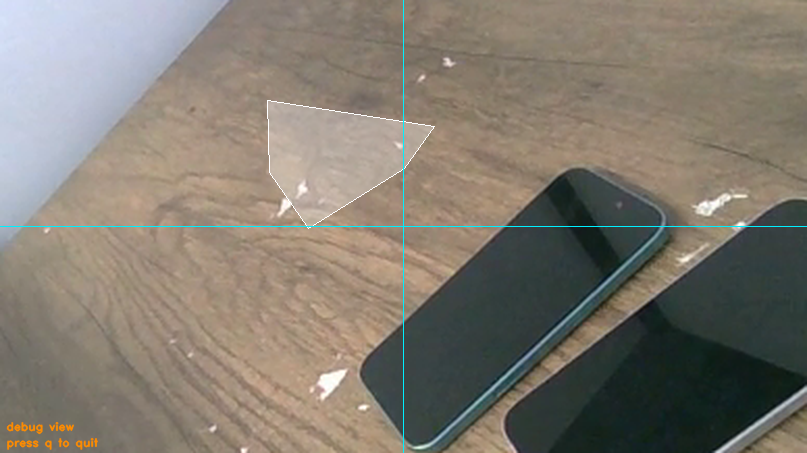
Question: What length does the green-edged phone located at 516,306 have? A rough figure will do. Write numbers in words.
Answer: one hundred forty-seven millimetres

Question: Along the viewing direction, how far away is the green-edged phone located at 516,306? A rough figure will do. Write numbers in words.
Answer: three hundred sixty millimetres

